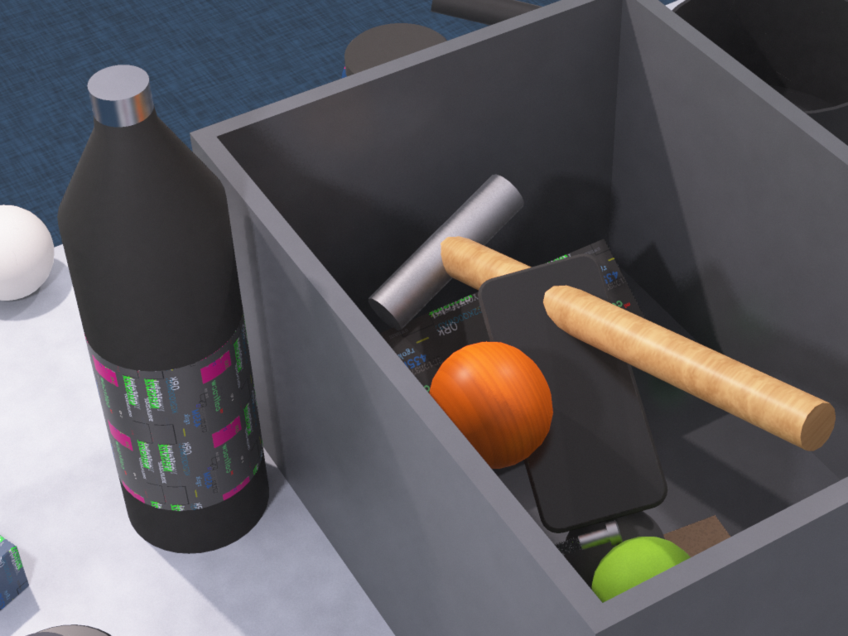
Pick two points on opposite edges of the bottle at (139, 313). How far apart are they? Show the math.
Real size ≈ 8.5 cm
Edges: (83, 327), (239, 290)
Size in pixels = √((239 − 83)² + (327 − 290)²) = 160 px
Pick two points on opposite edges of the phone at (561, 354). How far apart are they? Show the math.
Real size ≈ 14.5 cm
Edges: (536, 266), (608, 519)
Size in pixels = √((608 − 536)² + (519 − 266)²) = 263 px
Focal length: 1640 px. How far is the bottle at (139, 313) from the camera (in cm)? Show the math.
Depth = focal length × real size ÷ size in pixels = 1640 × 8.5 ÷ 160 = 87.1 cm
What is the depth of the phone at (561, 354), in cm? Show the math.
Depth = focal length × real size ÷ size in pixels = 1640 × 14.5 ÷ 263 = 90.4 cm
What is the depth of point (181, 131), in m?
2.375
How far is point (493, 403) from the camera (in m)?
0.831
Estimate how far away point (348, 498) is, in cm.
91.6
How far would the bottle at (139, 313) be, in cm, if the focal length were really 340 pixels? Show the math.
Depth = focal length × real size ÷ size in pixels = 340 × 8.5 ÷ 160 = 18.1 cm
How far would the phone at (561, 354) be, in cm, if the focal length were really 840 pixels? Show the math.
Depth = focal length × real size ÷ size in pixels = 840 × 14.5 ÷ 263 = 46.3 cm
